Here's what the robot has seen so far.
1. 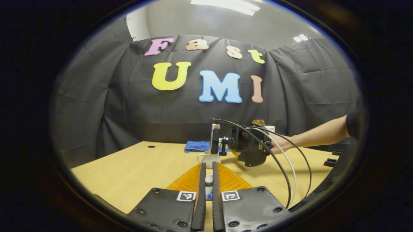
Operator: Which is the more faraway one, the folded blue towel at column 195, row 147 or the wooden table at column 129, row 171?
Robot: folded blue towel
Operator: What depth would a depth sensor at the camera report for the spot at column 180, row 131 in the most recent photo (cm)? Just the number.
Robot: 80.3
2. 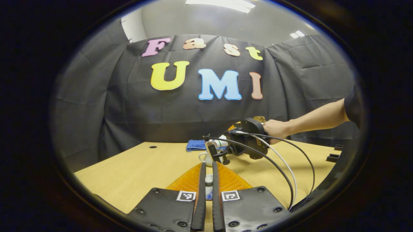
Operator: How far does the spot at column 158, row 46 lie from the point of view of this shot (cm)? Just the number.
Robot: 81.0
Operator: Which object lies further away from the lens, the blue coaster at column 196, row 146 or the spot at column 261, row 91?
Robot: spot at column 261, row 91
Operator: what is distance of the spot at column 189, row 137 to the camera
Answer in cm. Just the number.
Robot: 82.3
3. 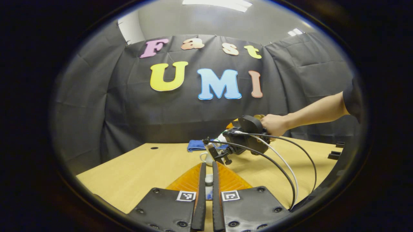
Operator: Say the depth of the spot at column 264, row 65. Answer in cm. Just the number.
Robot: 93.2
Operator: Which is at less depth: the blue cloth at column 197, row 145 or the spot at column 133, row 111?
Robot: blue cloth at column 197, row 145
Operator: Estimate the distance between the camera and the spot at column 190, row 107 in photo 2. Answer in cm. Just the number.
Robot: 80.7
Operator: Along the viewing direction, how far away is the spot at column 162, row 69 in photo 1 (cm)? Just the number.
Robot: 79.2
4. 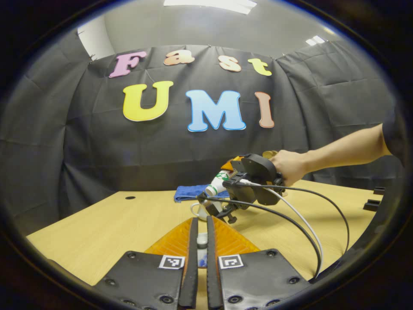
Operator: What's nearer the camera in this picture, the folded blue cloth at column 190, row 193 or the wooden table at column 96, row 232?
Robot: wooden table
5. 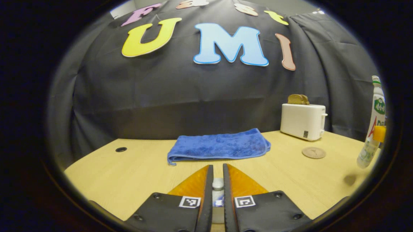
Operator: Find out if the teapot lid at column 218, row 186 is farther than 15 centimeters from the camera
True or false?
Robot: False
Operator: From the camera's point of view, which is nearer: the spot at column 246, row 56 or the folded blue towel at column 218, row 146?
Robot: folded blue towel at column 218, row 146
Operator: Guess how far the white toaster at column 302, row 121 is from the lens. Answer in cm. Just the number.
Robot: 36.1
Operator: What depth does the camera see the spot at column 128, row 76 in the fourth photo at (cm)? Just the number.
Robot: 76.9
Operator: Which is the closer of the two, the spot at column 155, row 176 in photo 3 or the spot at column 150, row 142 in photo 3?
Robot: spot at column 155, row 176 in photo 3
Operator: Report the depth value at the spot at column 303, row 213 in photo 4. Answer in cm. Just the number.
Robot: 33.3
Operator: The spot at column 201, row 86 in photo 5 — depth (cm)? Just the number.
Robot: 47.7
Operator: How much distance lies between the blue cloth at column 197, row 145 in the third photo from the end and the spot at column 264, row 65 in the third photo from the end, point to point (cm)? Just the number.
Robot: 121.6
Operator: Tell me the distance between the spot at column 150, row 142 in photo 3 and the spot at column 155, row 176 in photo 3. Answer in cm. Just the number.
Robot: 58.5
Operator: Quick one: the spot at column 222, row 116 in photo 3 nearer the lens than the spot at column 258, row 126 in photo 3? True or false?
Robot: False
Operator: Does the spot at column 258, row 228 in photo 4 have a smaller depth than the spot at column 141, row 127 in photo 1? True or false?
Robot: True
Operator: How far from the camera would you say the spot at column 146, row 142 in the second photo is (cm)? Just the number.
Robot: 78.0
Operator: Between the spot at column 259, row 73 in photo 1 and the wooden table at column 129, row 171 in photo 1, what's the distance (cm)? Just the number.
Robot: 137.3
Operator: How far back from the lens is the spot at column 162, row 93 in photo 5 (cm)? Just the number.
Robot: 47.3
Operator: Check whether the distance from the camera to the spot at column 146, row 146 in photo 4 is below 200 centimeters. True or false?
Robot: True
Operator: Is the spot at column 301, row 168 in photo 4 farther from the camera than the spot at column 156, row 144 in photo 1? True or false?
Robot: False
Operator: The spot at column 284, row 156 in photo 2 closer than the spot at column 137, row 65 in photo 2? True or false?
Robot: True
